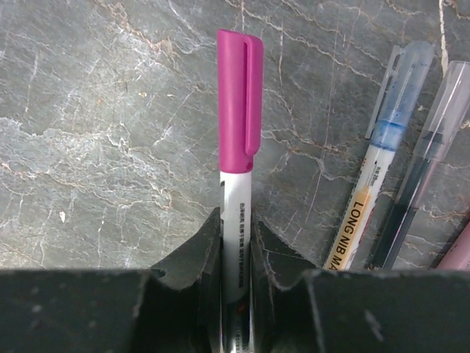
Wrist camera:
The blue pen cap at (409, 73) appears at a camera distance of 0.13 m.
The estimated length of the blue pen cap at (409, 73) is 0.04 m.
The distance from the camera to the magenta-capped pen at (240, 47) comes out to 0.09 m.
